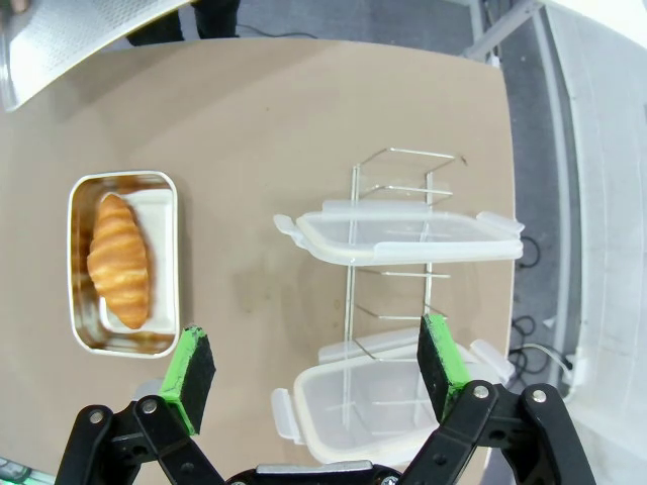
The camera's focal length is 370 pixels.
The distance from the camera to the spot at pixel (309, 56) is 40.4 cm.
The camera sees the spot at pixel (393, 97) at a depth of 41.3 cm.
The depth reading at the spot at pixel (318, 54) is 40.5 cm.
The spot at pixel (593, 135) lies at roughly 129.4 cm from the camera.
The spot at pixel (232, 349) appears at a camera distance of 38.5 cm.
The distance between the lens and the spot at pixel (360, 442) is 39.2 cm.
